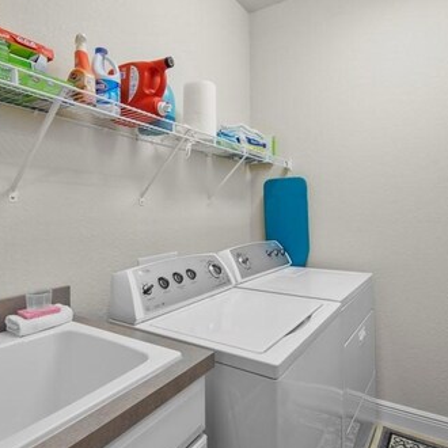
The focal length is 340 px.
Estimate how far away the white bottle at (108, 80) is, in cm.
126.0
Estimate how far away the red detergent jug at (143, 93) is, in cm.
139.9
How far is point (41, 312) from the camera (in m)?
1.153
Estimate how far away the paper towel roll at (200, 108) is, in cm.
170.7
